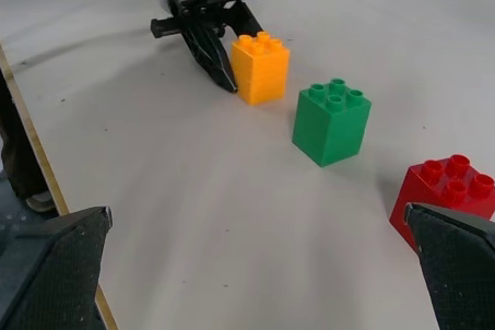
Q: width of the orange cube at (260, 67)?
A. 4.0 centimetres B. 2.8 centimetres
A: A.
Q: Depth comparison between the red cube at (448, 198) and the orange cube at (260, 67): which is farther?
A. the orange cube B. the red cube
A: A.
Q: Distance, the orange cube at (260, 67) to the green cube at (330, 121)?
A. 8.2 centimetres B. 30.1 centimetres C. 15.8 centimetres D. 57.6 centimetres
A: A.
Q: What's the distance from my viewpoint to the green cube at (330, 121)?
A. 12.0 centimetres B. 24.9 centimetres
A: B.
